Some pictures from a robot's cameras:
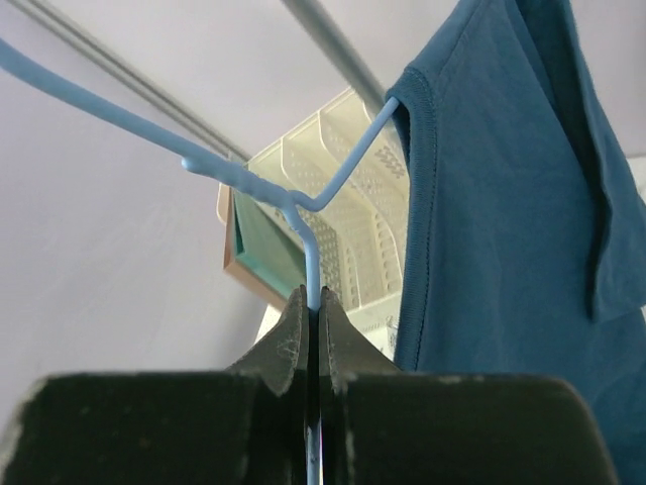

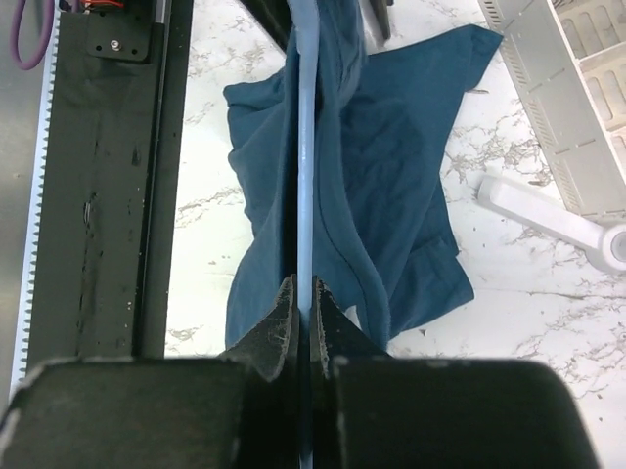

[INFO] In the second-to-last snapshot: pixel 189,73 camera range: 707mm
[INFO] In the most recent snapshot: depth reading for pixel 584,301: 468mm
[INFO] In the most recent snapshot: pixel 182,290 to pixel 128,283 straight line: 61mm
